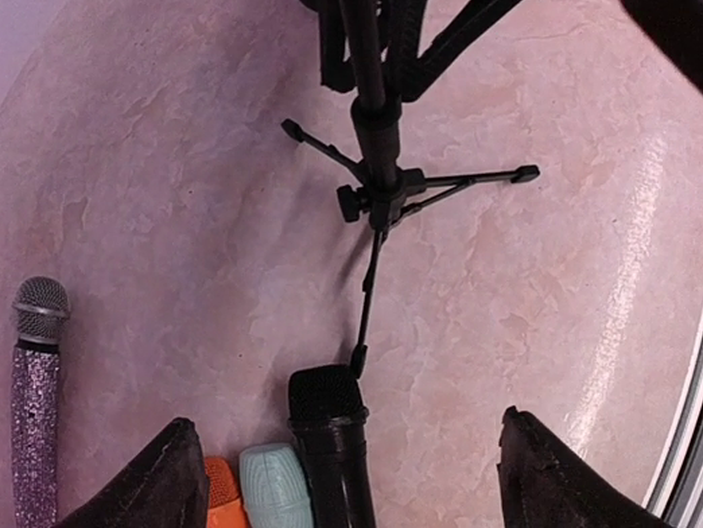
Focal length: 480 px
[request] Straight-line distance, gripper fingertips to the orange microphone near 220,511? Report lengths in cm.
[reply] 21.9 cm
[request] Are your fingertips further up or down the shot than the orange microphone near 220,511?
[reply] up
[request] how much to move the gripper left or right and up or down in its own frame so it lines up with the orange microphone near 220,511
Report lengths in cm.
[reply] 7.9 cm to the left; 19.0 cm down
